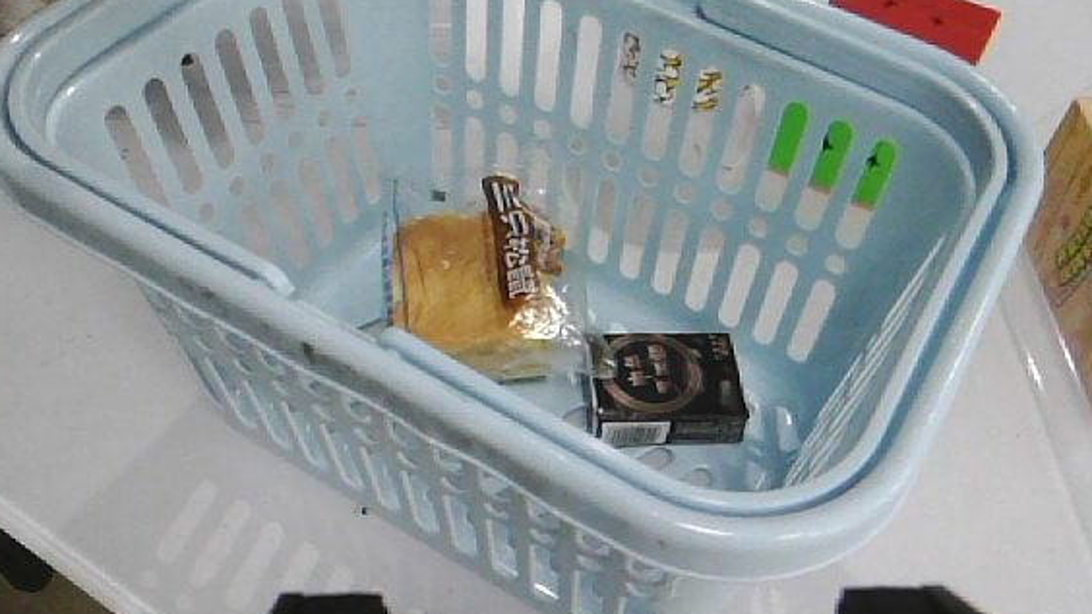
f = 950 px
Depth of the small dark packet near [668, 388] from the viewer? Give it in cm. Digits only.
44.0
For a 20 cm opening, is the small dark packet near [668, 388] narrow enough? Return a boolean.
True
